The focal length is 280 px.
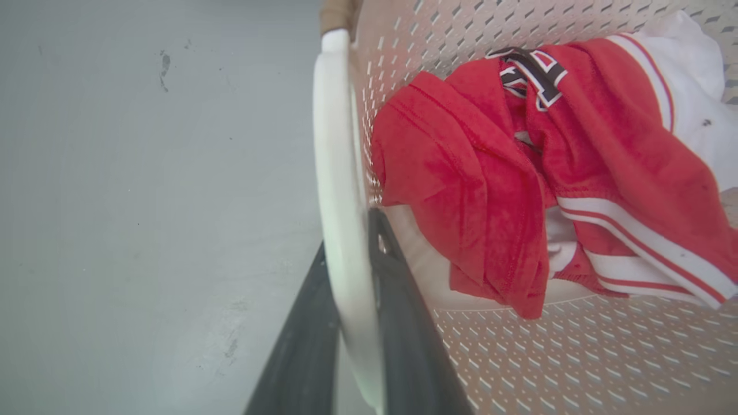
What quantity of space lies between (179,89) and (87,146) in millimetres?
119

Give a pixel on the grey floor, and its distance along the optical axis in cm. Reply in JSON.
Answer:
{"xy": [145, 202], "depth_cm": 26.9}

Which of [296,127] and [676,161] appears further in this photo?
[296,127]

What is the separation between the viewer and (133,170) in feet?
0.901

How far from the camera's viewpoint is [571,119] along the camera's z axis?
173 mm

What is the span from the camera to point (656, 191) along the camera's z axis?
0.145 m

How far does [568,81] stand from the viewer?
0.171 m

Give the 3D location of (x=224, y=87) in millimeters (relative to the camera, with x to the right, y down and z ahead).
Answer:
(-138, -107, 270)

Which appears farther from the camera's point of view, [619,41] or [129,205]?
[129,205]

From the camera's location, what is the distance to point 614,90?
6.26 inches

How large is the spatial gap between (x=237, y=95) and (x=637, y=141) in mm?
307

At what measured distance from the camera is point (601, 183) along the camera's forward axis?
0.170 meters

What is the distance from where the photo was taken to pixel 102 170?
0.278 meters

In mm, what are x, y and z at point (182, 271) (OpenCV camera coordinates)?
(-173, 68, 260)

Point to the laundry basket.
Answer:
[576,358]

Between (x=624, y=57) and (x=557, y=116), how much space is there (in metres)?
0.055

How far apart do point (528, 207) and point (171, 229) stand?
30.3 centimetres

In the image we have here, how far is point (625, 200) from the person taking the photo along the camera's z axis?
158 mm

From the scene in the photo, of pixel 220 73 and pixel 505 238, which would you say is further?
pixel 220 73
